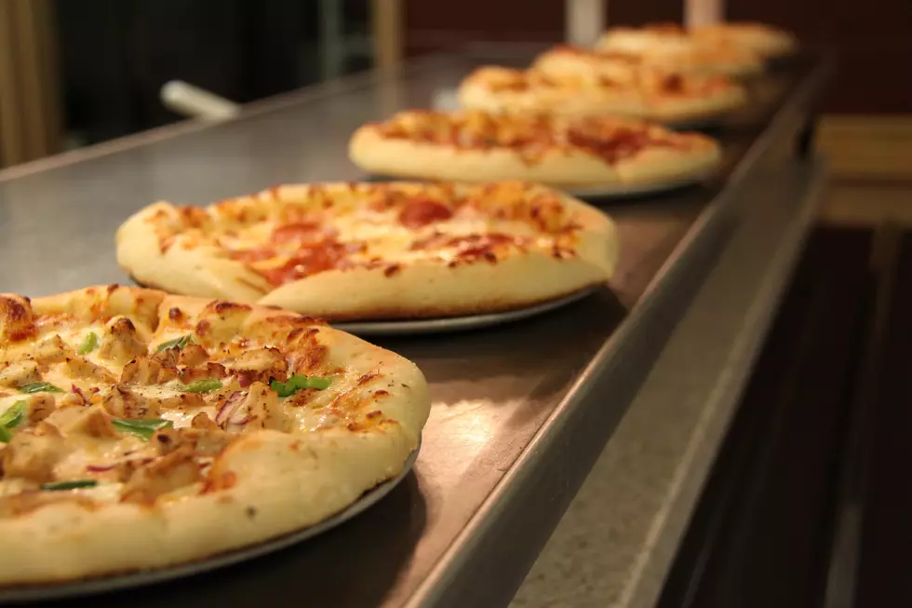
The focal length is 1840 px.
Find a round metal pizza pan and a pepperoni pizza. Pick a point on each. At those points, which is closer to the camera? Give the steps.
Round metal pizza pan: pixel (454, 321), depth ≈ 107.5 cm
Pepperoni pizza: pixel (377, 249), depth ≈ 119.1 cm
Compare the depths: 107.5 < 119.1
Answer: round metal pizza pan
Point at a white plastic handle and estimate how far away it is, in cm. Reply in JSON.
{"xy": [196, 101], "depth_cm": 195.6}
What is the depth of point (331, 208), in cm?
131.4
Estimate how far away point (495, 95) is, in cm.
192.9
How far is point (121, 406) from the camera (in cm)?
85.2
